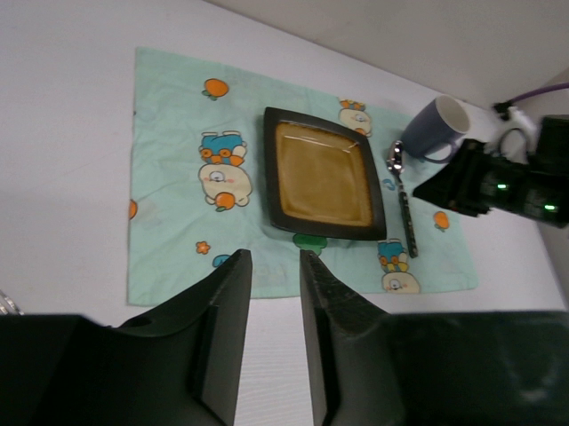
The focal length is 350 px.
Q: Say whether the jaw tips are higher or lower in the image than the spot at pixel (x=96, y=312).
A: Higher
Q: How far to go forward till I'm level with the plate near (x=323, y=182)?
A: Approx. 28.9 centimetres
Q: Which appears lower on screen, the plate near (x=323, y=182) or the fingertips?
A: The fingertips
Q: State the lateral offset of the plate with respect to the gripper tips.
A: Right: 6.1 centimetres
